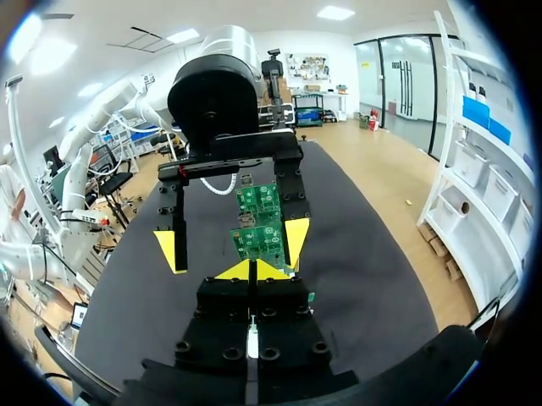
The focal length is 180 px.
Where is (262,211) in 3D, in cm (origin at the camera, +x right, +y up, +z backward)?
(0.4, -2.1, -25.5)

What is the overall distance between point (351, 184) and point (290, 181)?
1.258 feet

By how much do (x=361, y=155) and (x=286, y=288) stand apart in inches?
105.89

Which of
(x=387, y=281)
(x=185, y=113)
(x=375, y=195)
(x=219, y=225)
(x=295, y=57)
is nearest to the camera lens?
(x=185, y=113)

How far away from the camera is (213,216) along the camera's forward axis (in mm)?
432

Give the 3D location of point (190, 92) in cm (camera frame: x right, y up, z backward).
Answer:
(-4.7, 7.1, -10.0)

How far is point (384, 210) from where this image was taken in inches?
52.45

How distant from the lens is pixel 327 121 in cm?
376.2

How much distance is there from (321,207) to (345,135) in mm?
3157

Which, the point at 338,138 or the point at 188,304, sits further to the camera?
the point at 338,138

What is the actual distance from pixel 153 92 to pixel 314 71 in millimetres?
4499

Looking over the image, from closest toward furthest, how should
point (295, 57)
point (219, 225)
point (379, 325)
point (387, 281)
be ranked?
point (379, 325) → point (387, 281) → point (219, 225) → point (295, 57)

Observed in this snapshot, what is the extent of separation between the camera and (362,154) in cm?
226.7

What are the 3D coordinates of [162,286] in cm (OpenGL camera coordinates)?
(-18.6, -17.1, -27.3)

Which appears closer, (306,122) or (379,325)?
(379,325)

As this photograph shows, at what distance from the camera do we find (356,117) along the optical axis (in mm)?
3987

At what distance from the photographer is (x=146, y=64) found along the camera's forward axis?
9.448 ft

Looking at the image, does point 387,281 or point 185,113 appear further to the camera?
point 387,281

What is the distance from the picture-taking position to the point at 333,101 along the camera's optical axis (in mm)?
3776

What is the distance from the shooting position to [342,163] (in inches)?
82.65

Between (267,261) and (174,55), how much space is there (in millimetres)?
4860

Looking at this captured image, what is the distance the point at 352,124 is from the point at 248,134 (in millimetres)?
4366

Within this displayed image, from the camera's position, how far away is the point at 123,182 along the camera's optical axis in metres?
1.585
